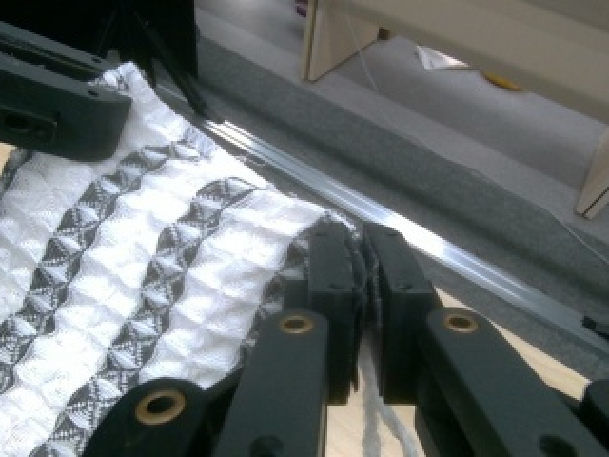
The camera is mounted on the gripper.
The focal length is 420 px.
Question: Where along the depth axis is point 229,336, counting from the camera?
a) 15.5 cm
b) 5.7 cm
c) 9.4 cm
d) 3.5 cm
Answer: c)

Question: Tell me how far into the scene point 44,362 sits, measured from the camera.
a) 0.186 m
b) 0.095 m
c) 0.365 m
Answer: b)

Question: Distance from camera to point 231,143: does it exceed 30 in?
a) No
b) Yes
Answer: b)

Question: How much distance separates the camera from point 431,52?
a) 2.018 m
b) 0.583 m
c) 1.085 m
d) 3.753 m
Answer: a)

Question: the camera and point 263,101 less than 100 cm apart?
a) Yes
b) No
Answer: b)

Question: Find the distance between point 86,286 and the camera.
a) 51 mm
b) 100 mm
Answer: b)

